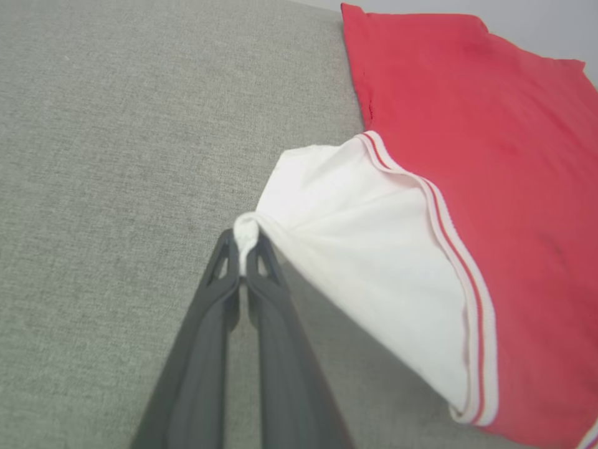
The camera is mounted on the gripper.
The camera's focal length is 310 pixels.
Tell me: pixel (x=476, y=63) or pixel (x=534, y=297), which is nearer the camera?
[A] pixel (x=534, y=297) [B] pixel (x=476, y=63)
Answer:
[A]
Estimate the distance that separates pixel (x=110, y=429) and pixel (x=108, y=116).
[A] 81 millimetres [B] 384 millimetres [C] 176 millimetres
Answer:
[C]
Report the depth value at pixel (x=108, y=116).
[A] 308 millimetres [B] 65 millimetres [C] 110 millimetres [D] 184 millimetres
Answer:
[D]
